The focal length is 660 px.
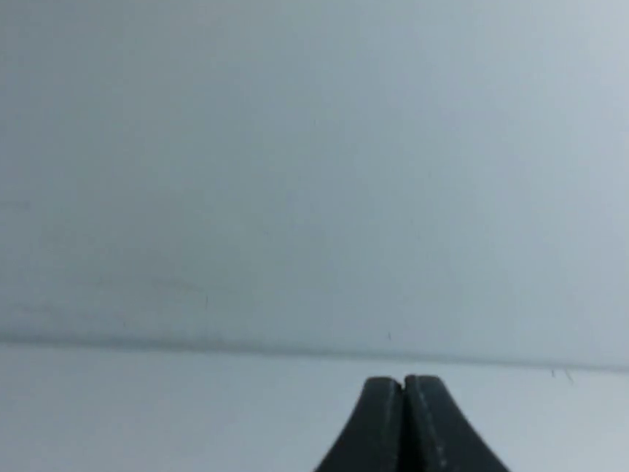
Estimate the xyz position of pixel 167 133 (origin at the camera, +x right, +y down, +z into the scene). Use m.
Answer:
(-0.109, -0.076, 0.505)

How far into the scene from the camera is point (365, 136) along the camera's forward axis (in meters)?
0.490

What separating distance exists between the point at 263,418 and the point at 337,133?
8.63 inches

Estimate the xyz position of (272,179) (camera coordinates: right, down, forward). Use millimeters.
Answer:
(-32, -43, 517)

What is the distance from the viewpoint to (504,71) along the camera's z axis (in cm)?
45.2

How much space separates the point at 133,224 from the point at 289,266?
0.130 meters

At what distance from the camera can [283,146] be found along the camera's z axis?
0.502 meters

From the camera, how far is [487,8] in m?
0.435

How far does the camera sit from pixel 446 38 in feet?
1.469

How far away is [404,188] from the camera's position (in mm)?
509

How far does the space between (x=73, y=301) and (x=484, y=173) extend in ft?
1.205

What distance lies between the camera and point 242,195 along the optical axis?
0.527 m

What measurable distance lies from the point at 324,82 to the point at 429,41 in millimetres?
78

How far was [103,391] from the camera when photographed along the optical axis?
0.529 meters

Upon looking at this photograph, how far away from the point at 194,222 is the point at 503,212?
9.71 inches

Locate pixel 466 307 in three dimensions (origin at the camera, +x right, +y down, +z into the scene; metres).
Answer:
(0.131, 0.062, 0.564)

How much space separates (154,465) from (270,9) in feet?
1.044

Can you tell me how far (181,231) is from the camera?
0.548 meters
